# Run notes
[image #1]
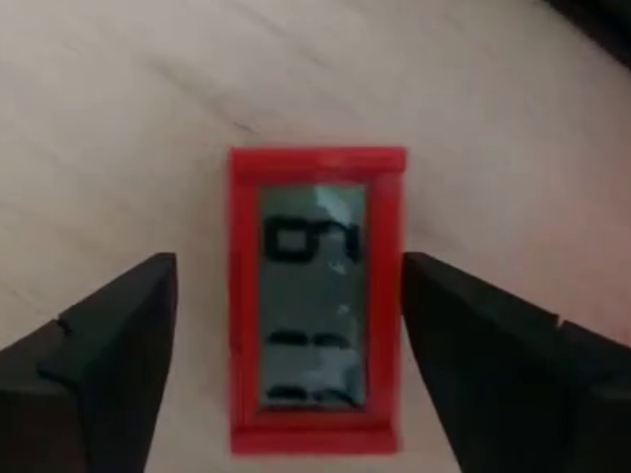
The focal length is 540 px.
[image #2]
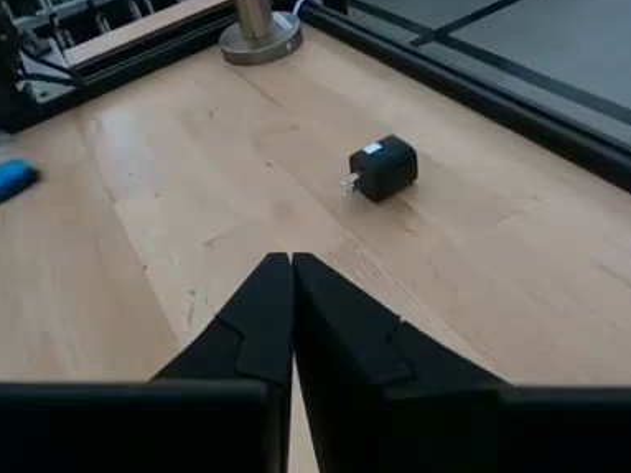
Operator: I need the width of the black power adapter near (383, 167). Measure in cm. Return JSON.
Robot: {"result_cm": 5}
